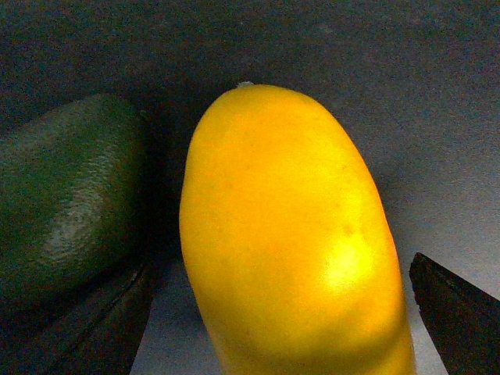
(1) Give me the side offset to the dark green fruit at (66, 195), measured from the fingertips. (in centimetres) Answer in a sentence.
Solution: The left/right gap between the gripper fingers and the dark green fruit at (66, 195) measures 5.9 cm left.
